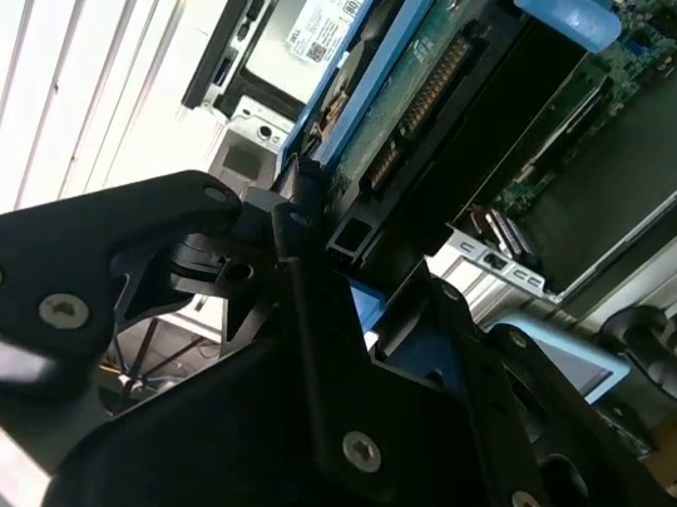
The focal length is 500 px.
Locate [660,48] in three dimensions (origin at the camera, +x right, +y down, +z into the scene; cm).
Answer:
(28.7, -18.4, 44.8)

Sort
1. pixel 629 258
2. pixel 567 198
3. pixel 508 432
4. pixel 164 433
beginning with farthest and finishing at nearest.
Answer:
1. pixel 567 198
2. pixel 629 258
3. pixel 508 432
4. pixel 164 433

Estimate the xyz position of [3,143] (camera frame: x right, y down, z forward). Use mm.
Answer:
(-358, -118, 507)

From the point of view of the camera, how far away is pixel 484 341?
123mm

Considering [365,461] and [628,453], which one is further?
[628,453]

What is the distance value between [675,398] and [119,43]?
721 millimetres

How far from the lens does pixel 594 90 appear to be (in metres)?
0.403

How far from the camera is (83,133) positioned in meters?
0.504

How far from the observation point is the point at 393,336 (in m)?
0.127

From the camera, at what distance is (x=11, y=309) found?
0.063m

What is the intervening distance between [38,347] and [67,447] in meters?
0.013

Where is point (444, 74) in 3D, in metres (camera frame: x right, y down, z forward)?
(0.023, -0.038, 0.106)

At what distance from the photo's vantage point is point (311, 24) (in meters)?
0.302

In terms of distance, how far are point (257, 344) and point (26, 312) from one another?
0.035m

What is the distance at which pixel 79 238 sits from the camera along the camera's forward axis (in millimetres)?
79

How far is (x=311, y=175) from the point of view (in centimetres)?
14.6

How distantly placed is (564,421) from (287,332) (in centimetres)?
6.1

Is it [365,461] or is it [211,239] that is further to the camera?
[211,239]

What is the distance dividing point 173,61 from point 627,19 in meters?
0.413

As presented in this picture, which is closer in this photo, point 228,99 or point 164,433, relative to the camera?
point 164,433

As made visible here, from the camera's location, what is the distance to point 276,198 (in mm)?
128

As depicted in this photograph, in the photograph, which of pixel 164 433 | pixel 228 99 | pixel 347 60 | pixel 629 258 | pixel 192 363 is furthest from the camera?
pixel 192 363

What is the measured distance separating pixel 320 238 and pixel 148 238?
3.9 cm
